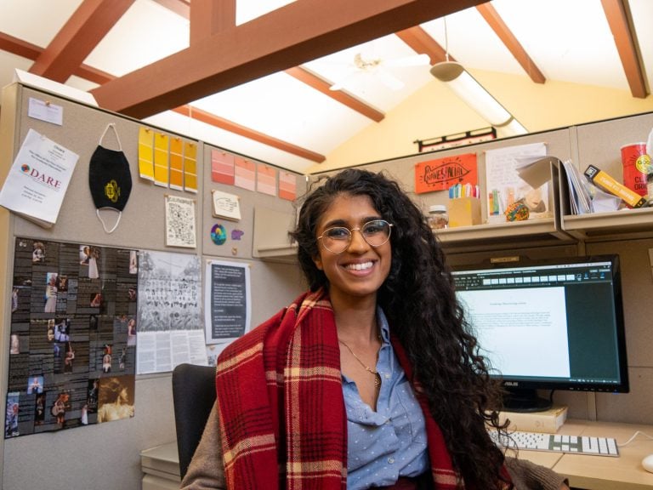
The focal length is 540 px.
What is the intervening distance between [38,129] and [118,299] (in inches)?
18.6

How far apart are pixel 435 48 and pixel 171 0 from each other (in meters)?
2.95

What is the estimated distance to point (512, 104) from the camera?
20.6ft

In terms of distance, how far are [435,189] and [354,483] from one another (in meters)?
1.15

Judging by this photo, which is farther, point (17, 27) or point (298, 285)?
point (17, 27)

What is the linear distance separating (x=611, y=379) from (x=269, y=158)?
604cm

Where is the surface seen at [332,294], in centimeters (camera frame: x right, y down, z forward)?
(1, 11, 120)

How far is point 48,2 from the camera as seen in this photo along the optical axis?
392 cm

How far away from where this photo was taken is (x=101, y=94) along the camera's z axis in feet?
11.7

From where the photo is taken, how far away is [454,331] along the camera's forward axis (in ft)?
4.11

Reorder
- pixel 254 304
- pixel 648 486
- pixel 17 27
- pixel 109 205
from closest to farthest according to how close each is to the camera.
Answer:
pixel 648 486, pixel 109 205, pixel 254 304, pixel 17 27

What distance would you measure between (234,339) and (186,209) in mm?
454

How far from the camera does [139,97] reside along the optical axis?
308cm

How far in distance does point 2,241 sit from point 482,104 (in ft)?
12.4

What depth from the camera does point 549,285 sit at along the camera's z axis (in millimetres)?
1546

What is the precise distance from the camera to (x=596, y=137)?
165 cm

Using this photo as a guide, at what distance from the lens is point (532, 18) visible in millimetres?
4672

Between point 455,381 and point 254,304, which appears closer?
point 455,381

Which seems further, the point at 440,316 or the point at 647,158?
the point at 647,158

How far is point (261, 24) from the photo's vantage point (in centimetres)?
242

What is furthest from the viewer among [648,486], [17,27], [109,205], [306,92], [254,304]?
[306,92]

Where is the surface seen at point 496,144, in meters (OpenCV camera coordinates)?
(0.57, -0.34, 1.82)

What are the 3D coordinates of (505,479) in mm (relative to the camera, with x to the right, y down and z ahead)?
(360, 471, 1090)
